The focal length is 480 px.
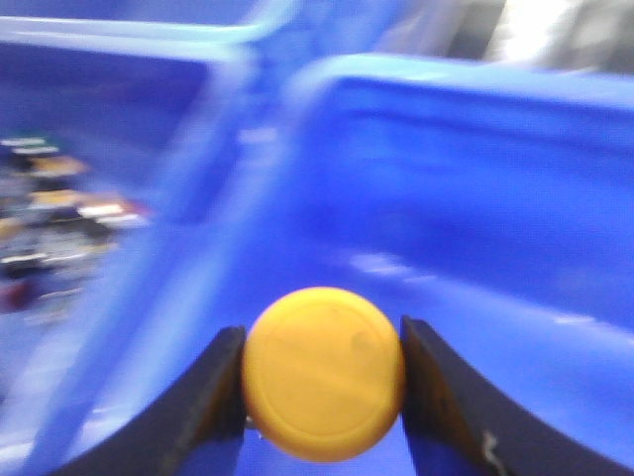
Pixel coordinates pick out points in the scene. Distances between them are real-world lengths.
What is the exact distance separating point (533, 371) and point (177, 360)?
210 millimetres

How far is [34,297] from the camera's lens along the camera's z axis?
430 mm

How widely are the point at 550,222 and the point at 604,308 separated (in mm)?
64

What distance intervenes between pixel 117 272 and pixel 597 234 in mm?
256

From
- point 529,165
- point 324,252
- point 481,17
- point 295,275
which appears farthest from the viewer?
point 481,17

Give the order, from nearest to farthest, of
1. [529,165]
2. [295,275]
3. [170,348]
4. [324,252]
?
[170,348]
[529,165]
[295,275]
[324,252]

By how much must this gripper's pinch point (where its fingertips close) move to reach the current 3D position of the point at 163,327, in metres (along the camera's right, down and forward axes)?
(-0.068, 0.011, 0.090)

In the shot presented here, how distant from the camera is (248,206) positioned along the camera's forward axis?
225 mm

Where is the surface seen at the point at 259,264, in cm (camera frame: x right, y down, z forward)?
(-3.1, 1.8, 24.4)

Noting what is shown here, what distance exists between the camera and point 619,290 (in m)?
0.293

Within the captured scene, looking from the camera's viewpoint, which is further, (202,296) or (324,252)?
(324,252)

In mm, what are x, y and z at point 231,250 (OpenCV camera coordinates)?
(-41, 10, 220)

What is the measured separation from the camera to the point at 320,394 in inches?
3.77

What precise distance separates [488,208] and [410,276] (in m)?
0.075

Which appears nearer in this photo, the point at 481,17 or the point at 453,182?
the point at 453,182

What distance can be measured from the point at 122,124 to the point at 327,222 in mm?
249

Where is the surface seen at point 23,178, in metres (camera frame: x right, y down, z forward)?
(-0.302, -0.049, 0.497)

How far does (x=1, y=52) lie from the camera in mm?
421

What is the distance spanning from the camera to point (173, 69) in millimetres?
299

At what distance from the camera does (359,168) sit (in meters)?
0.306

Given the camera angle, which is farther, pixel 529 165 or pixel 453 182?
pixel 453 182

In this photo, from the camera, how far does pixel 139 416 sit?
78mm

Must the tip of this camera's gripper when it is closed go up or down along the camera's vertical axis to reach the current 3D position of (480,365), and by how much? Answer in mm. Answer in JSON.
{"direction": "down", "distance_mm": 54}

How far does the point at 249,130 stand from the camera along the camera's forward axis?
0.303 meters

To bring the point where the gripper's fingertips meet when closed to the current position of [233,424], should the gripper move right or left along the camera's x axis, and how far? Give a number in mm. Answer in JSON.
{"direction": "left", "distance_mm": 18}

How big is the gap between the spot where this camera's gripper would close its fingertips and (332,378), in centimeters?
2.0

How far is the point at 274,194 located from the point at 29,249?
0.315m
